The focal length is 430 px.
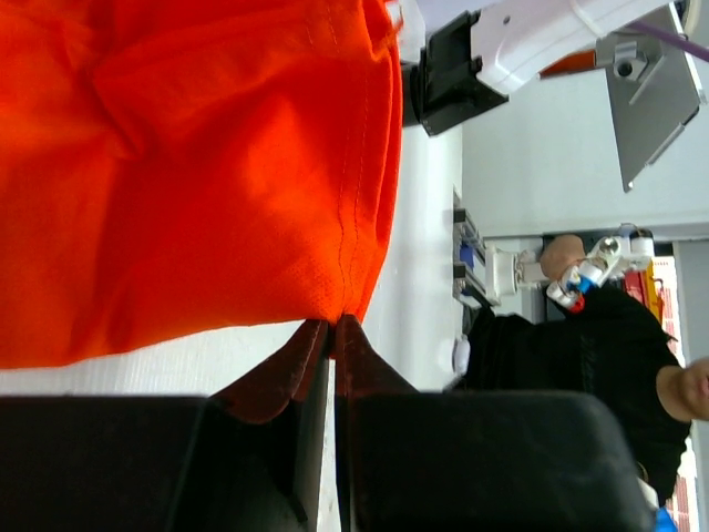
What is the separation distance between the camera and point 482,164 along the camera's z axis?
92.35 inches

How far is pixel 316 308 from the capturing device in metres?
0.134

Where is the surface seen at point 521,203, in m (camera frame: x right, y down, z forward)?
(0.884, -0.359, 2.229)

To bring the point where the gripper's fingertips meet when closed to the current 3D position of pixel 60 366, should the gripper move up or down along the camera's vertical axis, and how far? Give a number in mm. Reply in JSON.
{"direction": "down", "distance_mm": 21}

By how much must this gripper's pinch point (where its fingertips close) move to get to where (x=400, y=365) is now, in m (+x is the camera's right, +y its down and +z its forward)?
(0.071, 0.103, 0.413)

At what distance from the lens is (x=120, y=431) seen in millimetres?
32

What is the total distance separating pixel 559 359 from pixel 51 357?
1.158m

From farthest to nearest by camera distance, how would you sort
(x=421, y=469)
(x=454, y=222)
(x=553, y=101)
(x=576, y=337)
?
(x=553, y=101) → (x=576, y=337) → (x=454, y=222) → (x=421, y=469)

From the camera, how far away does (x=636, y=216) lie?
204.6 centimetres

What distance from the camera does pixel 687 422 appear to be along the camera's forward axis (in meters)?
0.978

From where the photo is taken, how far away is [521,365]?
3.695ft

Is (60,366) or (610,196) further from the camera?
(610,196)

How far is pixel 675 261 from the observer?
2.129 metres

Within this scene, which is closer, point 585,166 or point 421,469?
point 421,469

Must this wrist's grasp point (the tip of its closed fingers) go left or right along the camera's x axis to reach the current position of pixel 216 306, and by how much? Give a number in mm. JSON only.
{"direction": "left", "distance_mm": 43}

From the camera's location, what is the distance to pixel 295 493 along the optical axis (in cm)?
6.4

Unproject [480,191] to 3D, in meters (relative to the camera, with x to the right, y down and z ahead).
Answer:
(0.699, -0.438, 2.321)

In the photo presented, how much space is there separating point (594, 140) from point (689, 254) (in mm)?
731

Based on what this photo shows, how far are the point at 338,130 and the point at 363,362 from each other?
0.090m

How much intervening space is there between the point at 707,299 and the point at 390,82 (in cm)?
255.7

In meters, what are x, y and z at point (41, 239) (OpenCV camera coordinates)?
(-0.118, -0.013, 0.164)

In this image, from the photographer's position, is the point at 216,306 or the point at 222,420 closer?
the point at 222,420

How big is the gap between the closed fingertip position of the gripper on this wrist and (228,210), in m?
0.055

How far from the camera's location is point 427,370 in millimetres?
678

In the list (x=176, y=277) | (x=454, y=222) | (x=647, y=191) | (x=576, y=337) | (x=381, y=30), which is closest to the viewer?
(x=381, y=30)

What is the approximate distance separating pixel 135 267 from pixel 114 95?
70 millimetres

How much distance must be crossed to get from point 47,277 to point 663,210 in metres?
2.466
